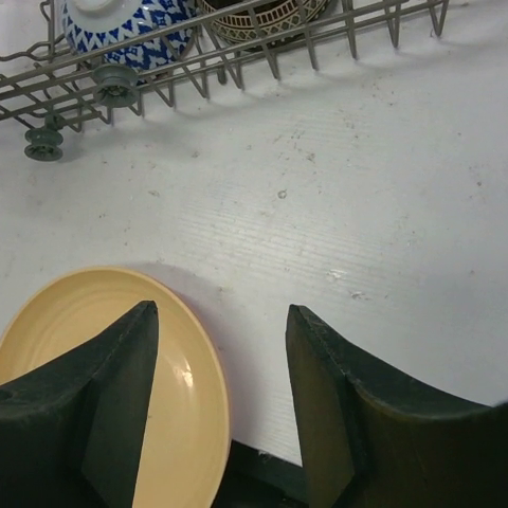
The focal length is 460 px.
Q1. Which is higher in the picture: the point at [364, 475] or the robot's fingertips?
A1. the robot's fingertips

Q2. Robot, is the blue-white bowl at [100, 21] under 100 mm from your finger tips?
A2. nope

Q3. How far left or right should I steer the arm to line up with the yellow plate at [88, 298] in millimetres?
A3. left by 103 mm

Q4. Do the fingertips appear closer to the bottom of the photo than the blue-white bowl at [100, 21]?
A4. yep

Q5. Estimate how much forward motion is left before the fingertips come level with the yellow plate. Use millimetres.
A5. ~114 mm

